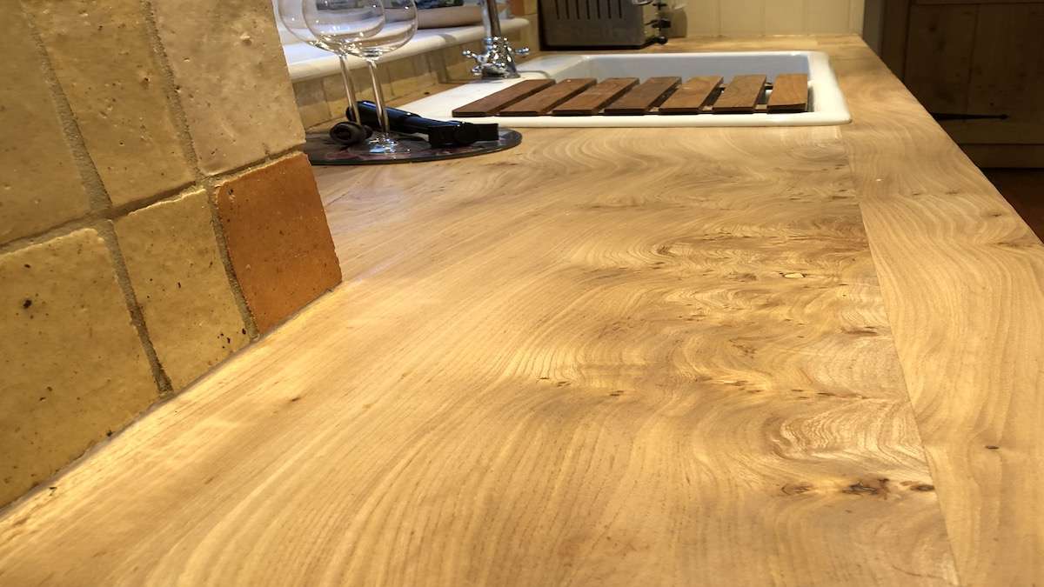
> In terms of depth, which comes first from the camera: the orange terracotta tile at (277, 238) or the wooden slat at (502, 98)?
orange terracotta tile
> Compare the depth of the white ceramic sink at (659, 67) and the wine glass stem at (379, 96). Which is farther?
white ceramic sink
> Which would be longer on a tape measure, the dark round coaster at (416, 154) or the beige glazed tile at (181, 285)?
dark round coaster
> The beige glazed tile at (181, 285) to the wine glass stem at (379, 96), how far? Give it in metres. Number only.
0.56
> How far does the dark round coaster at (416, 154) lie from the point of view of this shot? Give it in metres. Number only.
1.20
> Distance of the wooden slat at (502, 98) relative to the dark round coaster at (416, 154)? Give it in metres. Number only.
0.31
